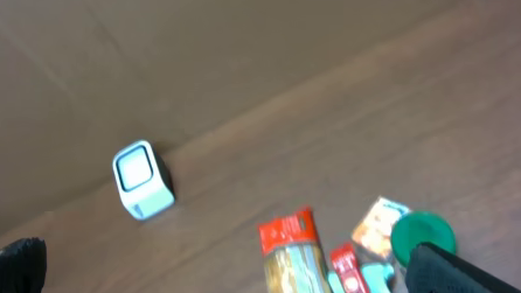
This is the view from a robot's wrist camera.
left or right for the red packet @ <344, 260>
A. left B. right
B. right

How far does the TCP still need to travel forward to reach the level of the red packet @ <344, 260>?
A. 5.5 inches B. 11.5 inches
B. 11.5 inches

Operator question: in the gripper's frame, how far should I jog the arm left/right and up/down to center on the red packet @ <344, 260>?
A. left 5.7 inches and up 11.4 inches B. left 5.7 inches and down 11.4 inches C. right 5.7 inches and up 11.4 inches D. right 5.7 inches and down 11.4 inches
D. right 5.7 inches and down 11.4 inches

